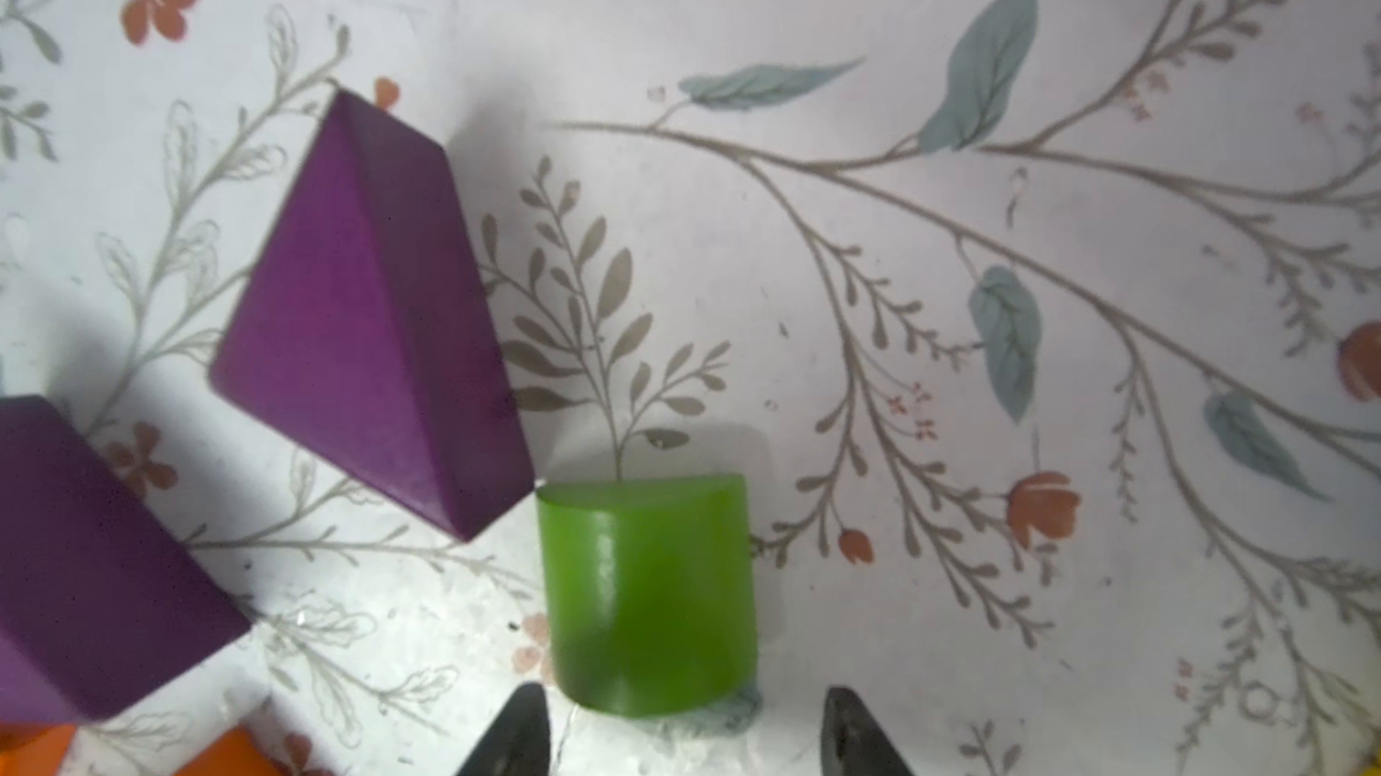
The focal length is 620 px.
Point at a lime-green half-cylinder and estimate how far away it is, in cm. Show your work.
Location: (646, 544)
Edge pixels: (547, 603), (752, 589)
Apparent size = √((752 − 547)² + (603 − 589)²) = 205 px
Physical size ≈ 3.2 cm
Distance = focal length × physical size ÷ apparent size = 620 × 3.2 ÷ 205 = 9.7 cm
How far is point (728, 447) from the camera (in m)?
0.105
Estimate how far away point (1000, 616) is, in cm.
10.3
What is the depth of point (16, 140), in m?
0.114
